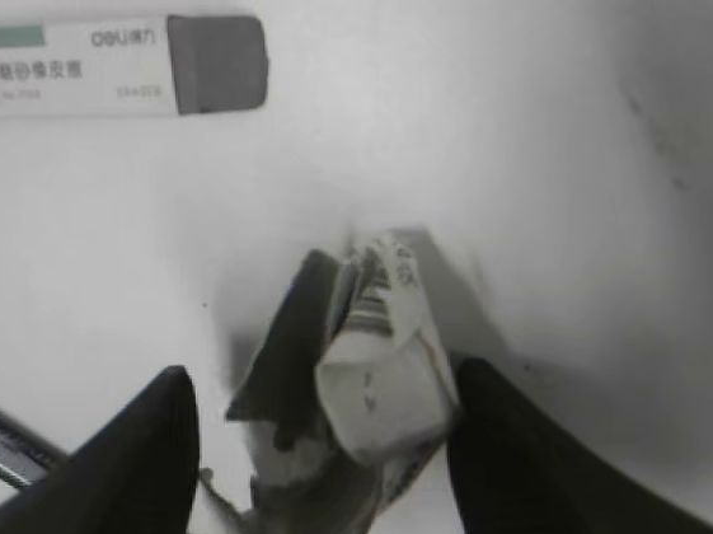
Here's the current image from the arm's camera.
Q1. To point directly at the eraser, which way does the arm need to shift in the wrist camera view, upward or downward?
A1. Up.

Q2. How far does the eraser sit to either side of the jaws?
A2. Left by 27 millimetres.

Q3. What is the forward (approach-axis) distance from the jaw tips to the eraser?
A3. 7 millimetres.

